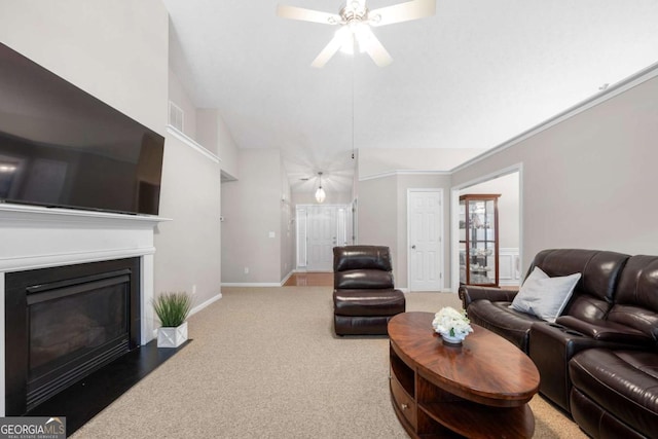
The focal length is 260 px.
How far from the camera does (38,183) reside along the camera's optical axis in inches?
65.1

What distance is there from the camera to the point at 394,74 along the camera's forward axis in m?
4.02

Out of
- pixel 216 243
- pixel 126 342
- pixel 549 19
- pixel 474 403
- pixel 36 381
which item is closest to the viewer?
pixel 474 403

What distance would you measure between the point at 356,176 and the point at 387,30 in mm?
3216

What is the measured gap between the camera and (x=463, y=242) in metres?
5.36

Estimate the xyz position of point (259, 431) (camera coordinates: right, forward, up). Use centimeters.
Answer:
(-42, 159, -128)

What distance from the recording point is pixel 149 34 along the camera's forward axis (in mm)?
2844

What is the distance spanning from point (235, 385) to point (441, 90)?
15.8 feet

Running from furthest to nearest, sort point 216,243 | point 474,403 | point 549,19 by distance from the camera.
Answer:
1. point 216,243
2. point 549,19
3. point 474,403

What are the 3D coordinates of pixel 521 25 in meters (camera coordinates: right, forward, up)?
(2.33, 3.19, 2.35)

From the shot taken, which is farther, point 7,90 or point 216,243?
point 216,243

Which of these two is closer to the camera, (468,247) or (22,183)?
(22,183)

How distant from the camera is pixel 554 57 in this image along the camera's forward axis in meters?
3.58

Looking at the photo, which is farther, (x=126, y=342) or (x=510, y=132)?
(x=510, y=132)

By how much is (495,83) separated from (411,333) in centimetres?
422

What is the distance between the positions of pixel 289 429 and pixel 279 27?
408cm

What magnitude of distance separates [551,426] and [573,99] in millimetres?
5019

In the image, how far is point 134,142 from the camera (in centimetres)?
242

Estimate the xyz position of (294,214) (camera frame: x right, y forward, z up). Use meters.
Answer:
(-1.09, 8.32, 0.16)

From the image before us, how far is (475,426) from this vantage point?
4.24ft

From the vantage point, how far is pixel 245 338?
2.96 m

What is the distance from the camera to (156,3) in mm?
2953

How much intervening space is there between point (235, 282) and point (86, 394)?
379 cm
